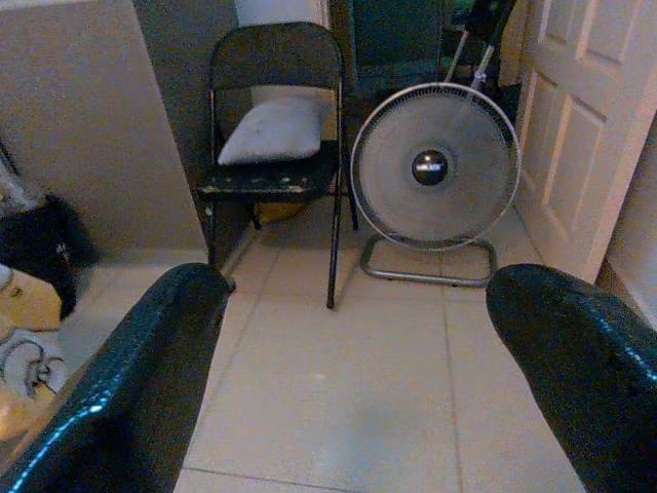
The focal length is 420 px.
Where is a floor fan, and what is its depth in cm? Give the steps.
Location: (436, 153)
Opposite edges: (354, 143), (517, 143)
Apparent size = 517 - 354 = 163 px
Physical size: about 42.1 cm
Distance from the camera = focal length * physical size / apparent size = 420 * 42.1 / 163 = 108.5 cm
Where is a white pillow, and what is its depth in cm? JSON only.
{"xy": [281, 128], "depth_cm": 103.6}
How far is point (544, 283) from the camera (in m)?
0.083
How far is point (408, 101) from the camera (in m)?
1.070
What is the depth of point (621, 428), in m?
0.064
